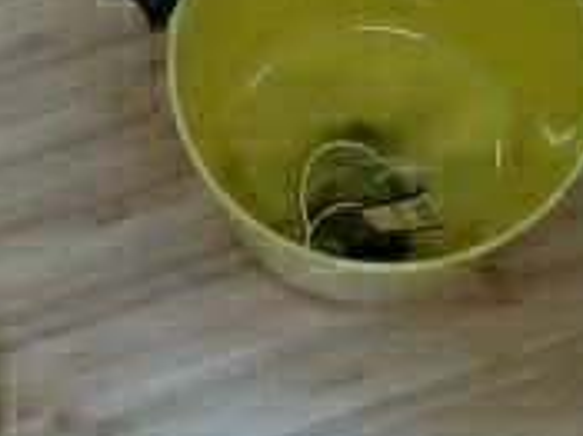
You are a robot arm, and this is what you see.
What's the spatial distance between the yellow mug at x=391, y=71 and the point at x=104, y=8?
Answer: About 3.9 in
In this picture, how far from the camera is the yellow mug at x=391, y=71?
Answer: About 12.8 in
Estimate, in the real 3D scene, the distance from the point at x=508, y=158 to the point at x=468, y=371.
Answer: About 2.6 in
Find the real distance, not the image one, between the point at x=471, y=108 and the point at x=194, y=317.
Answer: About 4.2 in
